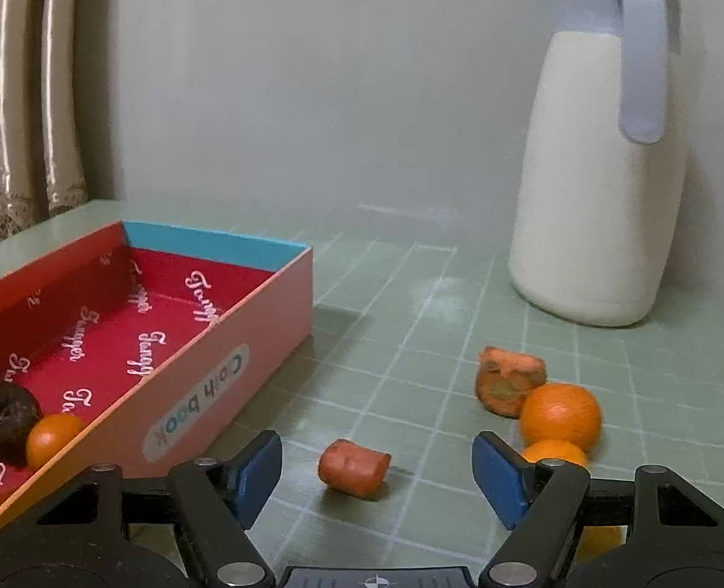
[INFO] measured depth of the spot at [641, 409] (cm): 22.7
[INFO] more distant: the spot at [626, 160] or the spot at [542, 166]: spot at [542, 166]
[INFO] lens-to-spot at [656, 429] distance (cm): 21.0
